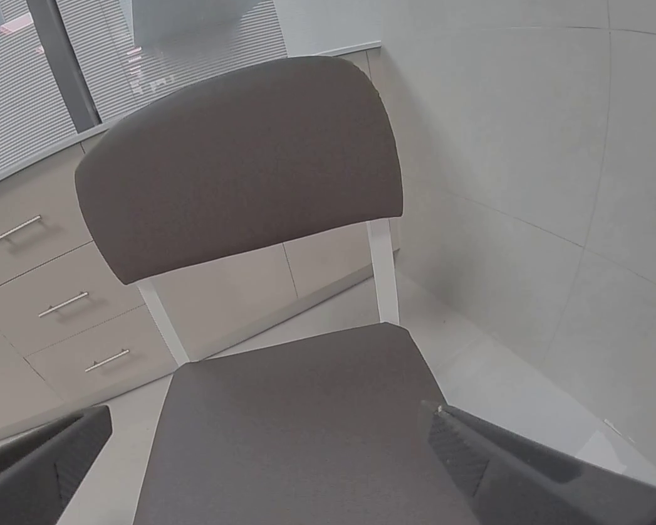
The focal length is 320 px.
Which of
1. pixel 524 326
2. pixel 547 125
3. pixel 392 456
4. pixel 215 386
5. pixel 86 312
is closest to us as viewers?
pixel 392 456

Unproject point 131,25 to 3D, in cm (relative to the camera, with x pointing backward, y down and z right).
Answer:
(-80.6, -81.6, -63.3)

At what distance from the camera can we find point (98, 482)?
0.663m

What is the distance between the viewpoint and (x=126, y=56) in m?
0.844

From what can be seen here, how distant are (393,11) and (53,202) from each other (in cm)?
93.1

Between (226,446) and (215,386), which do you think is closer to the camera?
(226,446)

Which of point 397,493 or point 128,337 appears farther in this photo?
point 128,337

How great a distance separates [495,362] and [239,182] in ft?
2.828

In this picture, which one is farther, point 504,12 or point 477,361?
point 477,361

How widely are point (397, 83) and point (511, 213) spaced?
0.442 metres

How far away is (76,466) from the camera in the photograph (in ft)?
0.197

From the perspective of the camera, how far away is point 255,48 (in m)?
1.090

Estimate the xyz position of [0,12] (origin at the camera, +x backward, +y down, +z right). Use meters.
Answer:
(-0.506, -0.795, -0.982)

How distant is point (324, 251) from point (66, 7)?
3.915 ft

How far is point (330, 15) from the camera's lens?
0.863 metres

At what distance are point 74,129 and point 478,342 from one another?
56.93 inches

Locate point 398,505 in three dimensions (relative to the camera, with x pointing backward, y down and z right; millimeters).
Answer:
(-270, 227, 75)

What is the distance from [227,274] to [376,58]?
728 millimetres

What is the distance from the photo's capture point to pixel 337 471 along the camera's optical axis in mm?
307

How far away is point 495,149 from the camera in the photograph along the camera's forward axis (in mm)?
674

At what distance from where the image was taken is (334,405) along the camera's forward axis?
14.94 inches

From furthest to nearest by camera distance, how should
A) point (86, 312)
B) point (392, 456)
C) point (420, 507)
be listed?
point (86, 312)
point (392, 456)
point (420, 507)

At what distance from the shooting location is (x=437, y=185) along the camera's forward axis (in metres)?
0.884
